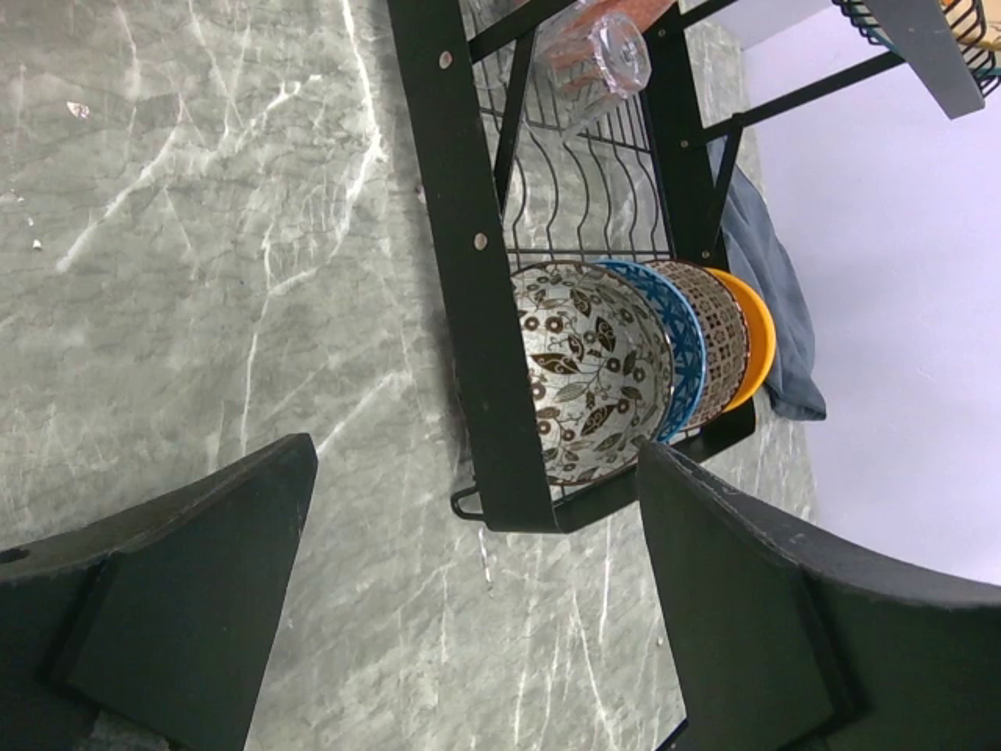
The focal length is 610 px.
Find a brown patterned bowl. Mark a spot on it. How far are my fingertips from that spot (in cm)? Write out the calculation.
Where the fingertips would meet: at (473, 452), depth ≈ 14.9 cm
Brown patterned bowl: at (596, 340), depth ≈ 35.5 cm
Forward = object depth − fingertip depth = 35.5 − 14.9 = 20.6 cm
Right of the fingertips ≈ 6.3 cm
Down from the fingertips ≈ -4.0 cm
Straight-line distance = √(forward² + right² + down²) = √(20.6² + 6.3² + (-4.0)²) = 21.9 cm
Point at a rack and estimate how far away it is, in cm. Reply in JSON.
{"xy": [606, 176], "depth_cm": 51.7}
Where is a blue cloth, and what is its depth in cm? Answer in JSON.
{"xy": [759, 258], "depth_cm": 69.5}
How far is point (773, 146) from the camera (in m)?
0.820
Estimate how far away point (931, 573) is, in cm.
7.3
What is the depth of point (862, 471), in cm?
78.9
